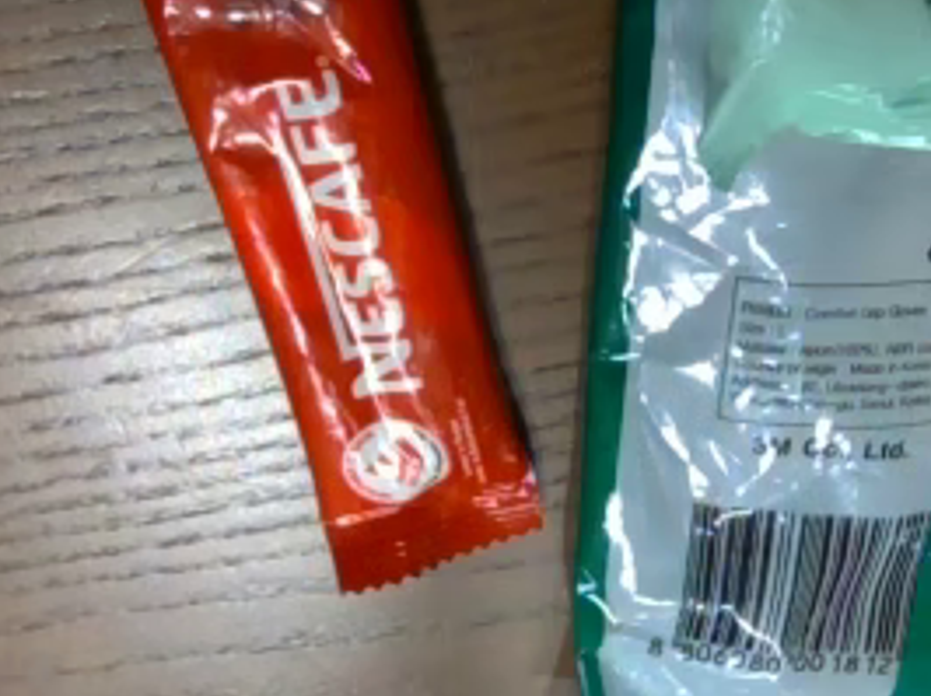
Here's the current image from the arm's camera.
To sit at the horizontal centre of the frame, the green-and-white package should move left.
Sliding the barcode over to the green-and-white package would move it in the image in this vertical direction: up.
to get centred horizontally in the frame, the barcode needs to go left.
